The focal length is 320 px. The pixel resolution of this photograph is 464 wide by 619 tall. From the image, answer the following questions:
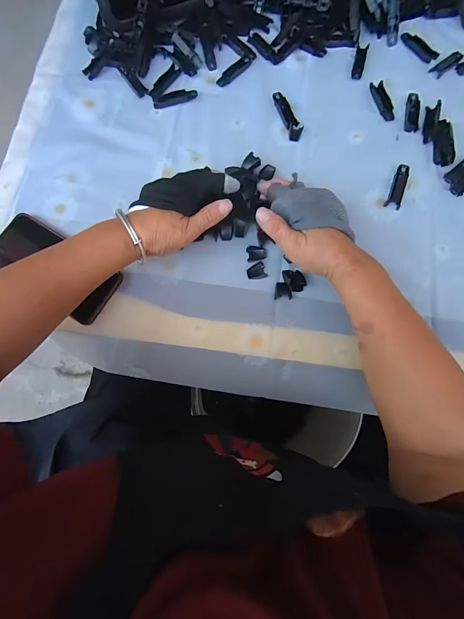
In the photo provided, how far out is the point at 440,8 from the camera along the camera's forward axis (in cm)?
49.9

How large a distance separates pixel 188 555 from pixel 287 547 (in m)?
0.066

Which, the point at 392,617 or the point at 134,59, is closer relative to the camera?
the point at 392,617

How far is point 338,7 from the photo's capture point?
466mm

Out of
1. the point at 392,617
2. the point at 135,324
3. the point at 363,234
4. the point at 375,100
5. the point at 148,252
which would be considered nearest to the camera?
the point at 392,617

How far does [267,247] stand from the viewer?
0.403 meters

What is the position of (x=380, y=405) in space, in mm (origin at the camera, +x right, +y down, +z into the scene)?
(145, 93, 338)

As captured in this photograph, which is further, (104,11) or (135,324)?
(104,11)

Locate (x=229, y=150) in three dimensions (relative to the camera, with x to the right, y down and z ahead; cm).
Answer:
(-0.7, -22.2, 43.2)

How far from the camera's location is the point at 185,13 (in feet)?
1.532

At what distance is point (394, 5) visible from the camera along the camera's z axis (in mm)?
462

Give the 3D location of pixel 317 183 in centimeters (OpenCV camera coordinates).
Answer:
(11.1, -17.1, 43.2)

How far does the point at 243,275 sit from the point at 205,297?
0.054 m

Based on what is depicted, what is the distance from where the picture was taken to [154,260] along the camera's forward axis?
39.1 cm

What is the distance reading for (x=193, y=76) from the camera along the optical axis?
1.495ft

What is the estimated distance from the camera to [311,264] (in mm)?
343

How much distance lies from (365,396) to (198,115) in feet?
1.410

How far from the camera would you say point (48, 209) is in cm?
40.2

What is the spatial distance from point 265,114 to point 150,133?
0.542 feet

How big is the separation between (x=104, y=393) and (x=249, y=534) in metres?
0.256

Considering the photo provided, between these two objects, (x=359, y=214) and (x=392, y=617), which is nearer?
(x=392, y=617)

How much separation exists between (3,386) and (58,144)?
25.38 inches

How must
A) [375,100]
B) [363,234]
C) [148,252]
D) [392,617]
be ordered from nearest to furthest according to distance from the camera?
[392,617]
[148,252]
[363,234]
[375,100]
